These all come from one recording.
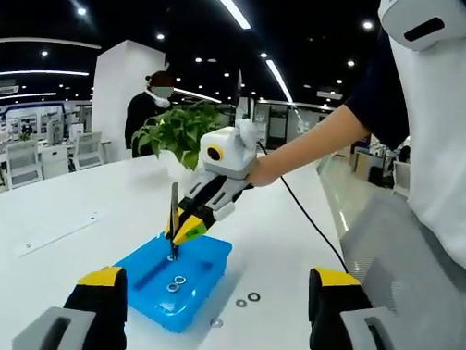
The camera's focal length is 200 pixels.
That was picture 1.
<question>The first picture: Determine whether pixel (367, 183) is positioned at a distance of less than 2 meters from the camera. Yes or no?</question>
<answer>no</answer>
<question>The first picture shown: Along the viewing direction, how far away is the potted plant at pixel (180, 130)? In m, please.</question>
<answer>0.70 meters</answer>
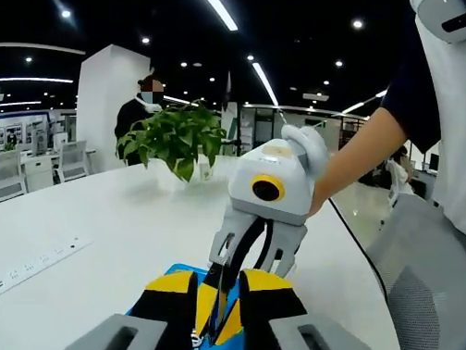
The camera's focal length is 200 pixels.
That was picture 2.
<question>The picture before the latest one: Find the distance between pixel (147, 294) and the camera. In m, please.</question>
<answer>0.22 meters</answer>
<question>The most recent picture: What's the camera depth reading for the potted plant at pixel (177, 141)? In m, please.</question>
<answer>0.61 meters</answer>
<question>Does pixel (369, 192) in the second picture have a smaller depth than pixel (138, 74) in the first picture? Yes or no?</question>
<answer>no</answer>
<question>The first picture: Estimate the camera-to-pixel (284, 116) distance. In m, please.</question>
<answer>5.36 meters</answer>
